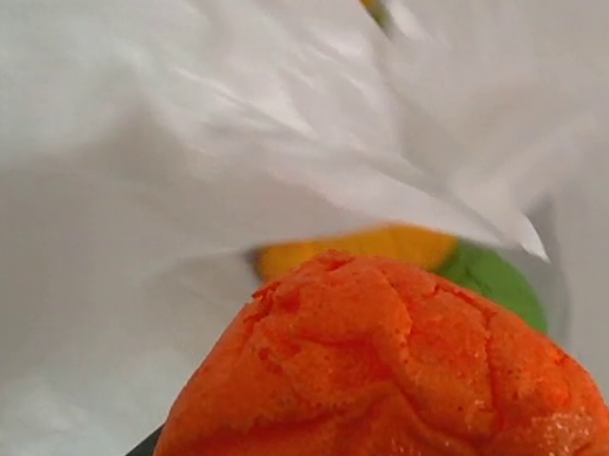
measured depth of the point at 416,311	3.0 inches.
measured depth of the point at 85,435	8.6 inches.
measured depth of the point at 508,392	2.7 inches.
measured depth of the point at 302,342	3.0 inches.
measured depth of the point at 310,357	2.9 inches.
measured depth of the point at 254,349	3.0 inches.
